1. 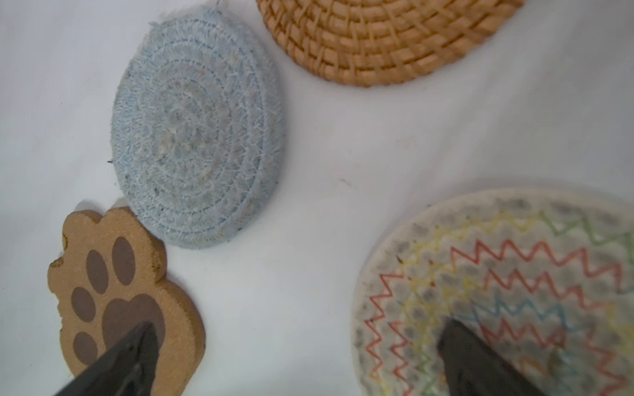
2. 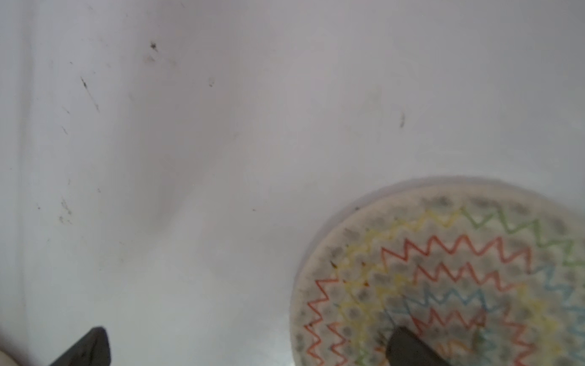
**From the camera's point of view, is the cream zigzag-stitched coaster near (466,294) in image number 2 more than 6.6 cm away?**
Yes.

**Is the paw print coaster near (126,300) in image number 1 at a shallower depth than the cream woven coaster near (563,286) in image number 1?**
No.

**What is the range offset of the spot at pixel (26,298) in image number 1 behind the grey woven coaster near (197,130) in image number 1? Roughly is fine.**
Around 8 cm deeper.

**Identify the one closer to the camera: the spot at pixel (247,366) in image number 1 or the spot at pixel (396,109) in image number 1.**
The spot at pixel (396,109) in image number 1 is nearer the lens.

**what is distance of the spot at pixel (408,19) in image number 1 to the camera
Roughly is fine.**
Maybe 10 cm.

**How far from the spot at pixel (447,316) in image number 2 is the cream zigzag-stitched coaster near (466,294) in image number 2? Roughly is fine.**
Roughly 1 cm.

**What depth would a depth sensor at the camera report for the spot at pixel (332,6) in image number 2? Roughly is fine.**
Approximately 10 cm.

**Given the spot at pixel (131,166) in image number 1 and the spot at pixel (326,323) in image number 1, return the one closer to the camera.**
The spot at pixel (326,323) in image number 1 is in front.

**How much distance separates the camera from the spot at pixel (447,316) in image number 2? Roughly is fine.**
Approximately 11 cm.

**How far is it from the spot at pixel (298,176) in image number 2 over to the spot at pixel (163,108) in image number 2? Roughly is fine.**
approx 6 cm

